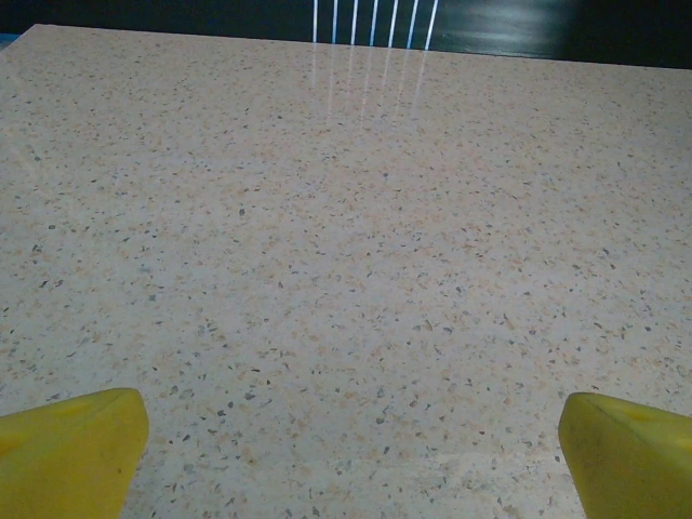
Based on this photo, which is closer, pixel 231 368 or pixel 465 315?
pixel 231 368

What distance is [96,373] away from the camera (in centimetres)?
17.1

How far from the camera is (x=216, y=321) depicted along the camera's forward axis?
191 millimetres

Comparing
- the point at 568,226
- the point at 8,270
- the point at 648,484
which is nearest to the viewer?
the point at 648,484

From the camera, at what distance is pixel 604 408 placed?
79mm

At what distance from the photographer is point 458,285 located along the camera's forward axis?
0.22m

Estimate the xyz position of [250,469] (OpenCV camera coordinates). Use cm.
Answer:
(-3.5, 7.6, 15.2)

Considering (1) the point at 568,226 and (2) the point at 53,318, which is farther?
(1) the point at 568,226

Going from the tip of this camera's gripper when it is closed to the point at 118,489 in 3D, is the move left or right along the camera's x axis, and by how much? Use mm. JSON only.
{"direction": "left", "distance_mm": 48}

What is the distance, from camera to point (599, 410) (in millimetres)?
79

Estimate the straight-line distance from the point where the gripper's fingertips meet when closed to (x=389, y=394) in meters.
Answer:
0.09

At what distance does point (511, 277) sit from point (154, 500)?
0.19m

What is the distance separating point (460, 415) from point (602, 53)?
428 millimetres

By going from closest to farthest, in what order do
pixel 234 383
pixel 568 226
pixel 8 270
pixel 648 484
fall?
pixel 648 484
pixel 234 383
pixel 8 270
pixel 568 226

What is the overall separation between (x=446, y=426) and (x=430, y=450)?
0.039ft

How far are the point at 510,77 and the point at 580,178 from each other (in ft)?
0.49

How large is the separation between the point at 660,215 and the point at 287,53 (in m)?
0.32

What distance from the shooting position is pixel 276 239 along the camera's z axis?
228 millimetres

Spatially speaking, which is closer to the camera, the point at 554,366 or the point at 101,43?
the point at 554,366

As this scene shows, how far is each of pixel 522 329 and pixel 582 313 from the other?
1.43 inches

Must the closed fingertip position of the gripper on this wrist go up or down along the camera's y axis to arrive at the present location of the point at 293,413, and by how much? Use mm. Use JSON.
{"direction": "down", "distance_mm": 27}

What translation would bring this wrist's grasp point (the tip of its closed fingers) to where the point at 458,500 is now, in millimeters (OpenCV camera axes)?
(40, 53, 57)

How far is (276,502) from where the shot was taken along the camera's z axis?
5.73 inches

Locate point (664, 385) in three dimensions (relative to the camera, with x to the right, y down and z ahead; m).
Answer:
(0.144, 0.057, 0.187)

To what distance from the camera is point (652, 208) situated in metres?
0.27

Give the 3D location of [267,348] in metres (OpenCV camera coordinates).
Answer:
(-0.034, 0.039, 0.185)

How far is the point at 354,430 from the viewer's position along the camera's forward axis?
164 mm
